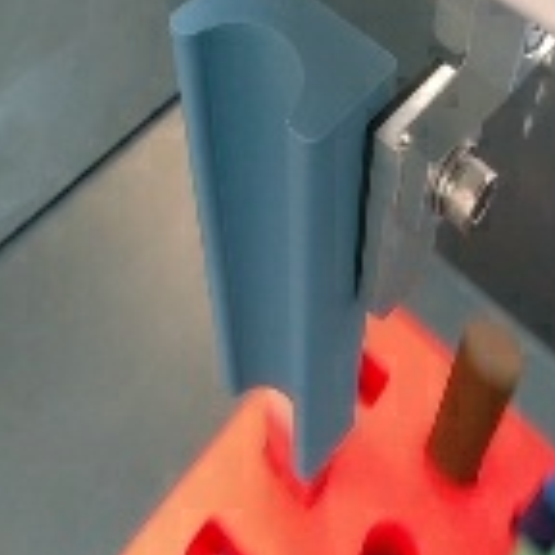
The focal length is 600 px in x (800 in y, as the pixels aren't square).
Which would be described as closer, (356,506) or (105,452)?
(356,506)

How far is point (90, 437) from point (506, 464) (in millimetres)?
297

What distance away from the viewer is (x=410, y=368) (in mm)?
416

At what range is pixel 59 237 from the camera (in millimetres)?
540

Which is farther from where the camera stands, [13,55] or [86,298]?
[13,55]

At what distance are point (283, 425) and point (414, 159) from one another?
0.255 m

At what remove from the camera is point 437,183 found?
0.354 feet

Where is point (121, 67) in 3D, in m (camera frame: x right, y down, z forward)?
(-0.151, -0.152, 0.594)

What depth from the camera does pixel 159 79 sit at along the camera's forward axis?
0.613 m

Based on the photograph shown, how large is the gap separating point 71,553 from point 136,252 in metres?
0.201

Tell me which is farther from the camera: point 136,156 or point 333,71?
point 136,156

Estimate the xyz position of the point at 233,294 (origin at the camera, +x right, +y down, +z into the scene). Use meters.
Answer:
(-0.011, 0.004, 0.158)

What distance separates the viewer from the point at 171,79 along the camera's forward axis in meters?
0.619

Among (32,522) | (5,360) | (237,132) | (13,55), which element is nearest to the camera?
(237,132)

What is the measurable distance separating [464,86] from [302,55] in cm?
2.9

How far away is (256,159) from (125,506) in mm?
341

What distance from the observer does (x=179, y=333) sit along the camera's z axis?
1.612 ft

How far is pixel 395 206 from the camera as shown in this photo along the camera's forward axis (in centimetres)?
11.1

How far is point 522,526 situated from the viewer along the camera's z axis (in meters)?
0.351

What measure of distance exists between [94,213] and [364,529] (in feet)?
1.085

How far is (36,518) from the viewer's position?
42.1cm

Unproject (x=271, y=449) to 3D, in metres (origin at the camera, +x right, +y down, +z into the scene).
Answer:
(-0.004, 0.081, 0.375)

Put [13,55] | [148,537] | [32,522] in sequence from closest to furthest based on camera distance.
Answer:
[148,537] < [32,522] < [13,55]
